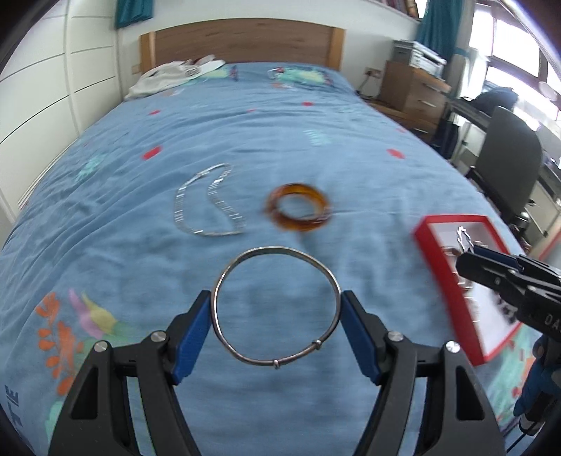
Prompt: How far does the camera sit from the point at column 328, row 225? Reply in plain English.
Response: Estimated at 25.3 cm.

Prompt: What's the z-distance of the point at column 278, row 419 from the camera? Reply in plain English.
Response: About 12.4 cm from the camera.

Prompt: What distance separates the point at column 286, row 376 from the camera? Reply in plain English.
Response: Roughly 14.9 cm from the viewpoint.

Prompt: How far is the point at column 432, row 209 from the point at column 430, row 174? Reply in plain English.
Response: 15.0 cm or so.

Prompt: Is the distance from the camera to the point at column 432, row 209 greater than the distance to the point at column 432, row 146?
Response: no

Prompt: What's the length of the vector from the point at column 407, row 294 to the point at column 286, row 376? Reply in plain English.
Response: 14.9 cm or so.

